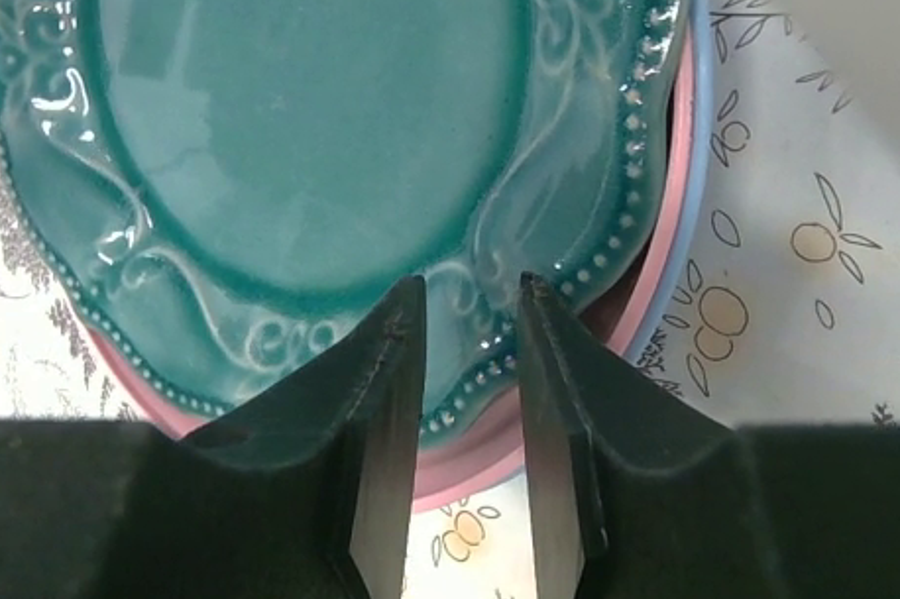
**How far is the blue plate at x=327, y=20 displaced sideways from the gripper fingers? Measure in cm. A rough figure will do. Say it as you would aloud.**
three centimetres to the left

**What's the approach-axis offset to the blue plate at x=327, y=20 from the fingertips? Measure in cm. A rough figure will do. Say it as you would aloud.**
seven centimetres

